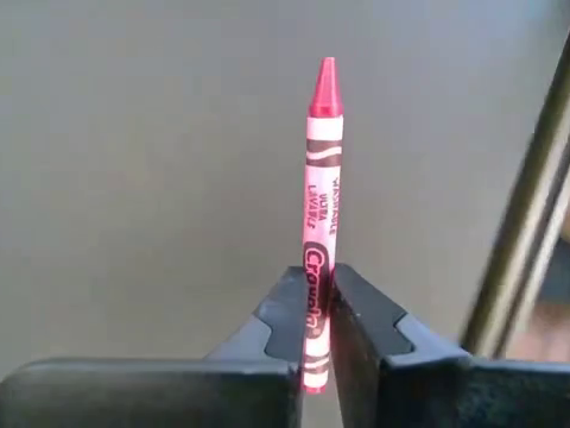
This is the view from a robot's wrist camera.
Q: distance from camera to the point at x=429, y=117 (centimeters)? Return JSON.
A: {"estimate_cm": 17.9}
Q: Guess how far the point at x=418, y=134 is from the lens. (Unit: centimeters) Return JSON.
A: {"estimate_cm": 17.8}
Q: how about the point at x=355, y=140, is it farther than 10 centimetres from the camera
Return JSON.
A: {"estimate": true}
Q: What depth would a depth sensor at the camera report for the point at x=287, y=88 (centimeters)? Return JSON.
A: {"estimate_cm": 16.4}
